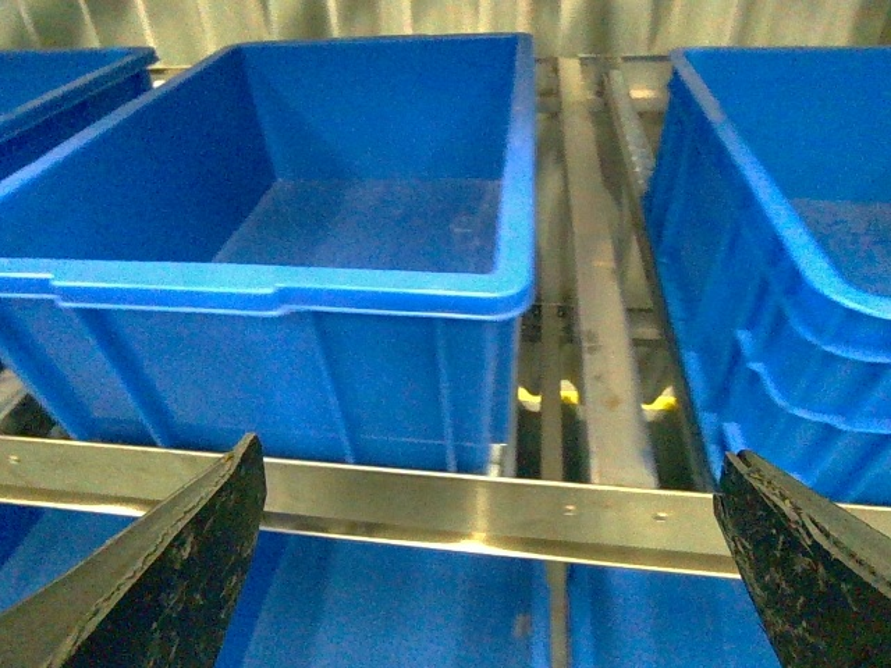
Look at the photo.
Q: If you stood opposite the camera facing the lens, which side is the metal bar at pixel (623,459) on, left or right?
A: Left
Q: If the camera panned left, would the blue box at pixel (769,201)'s distance from the centre of the view grow?
A: Yes
Q: Relative to the metal bar at pixel (623,459), which way, right or left in the camera view, is the gripper's sideways misalignment?
A: Left
